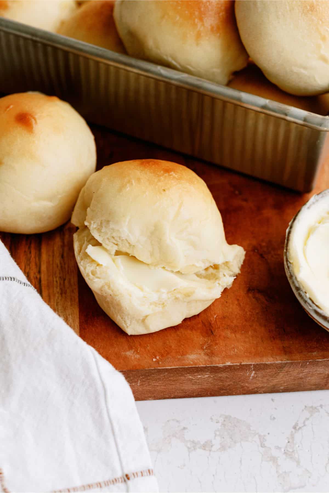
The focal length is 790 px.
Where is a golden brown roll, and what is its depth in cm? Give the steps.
Location: (151, 243)
Endpoints: (111, 165), (188, 316)
Size in the image = √((188 - 111)² + (316 - 165)²) = 169 px
Physical size ≈ 6.8 cm
Distance from the camera = focal length · physical size / size in the image = 790 · 6.8 / 169 = 31.8 cm
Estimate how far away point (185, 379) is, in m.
0.316
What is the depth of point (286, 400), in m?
0.329
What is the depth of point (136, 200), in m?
0.313
